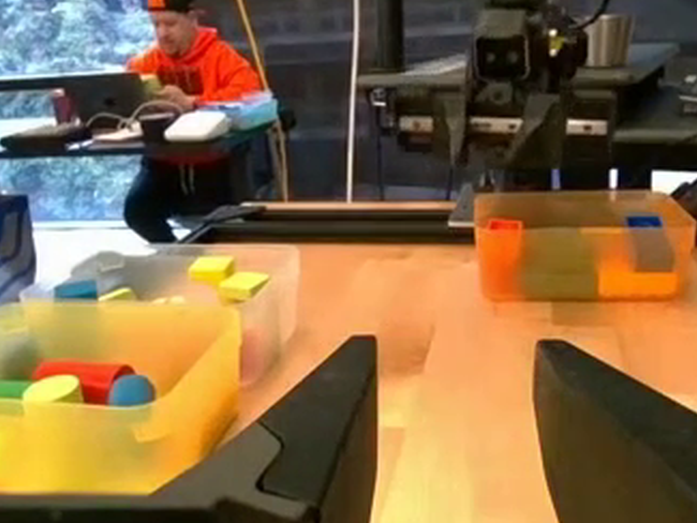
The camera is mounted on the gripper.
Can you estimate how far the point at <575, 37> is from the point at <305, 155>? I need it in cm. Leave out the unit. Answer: 303
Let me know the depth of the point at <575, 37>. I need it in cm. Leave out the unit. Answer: 62
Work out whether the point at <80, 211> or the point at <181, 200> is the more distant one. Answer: point at <80, 211>
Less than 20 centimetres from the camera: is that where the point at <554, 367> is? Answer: yep
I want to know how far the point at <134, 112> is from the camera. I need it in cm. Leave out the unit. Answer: 238
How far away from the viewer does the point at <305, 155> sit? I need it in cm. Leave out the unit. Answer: 360
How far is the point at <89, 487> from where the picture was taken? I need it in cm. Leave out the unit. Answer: 39
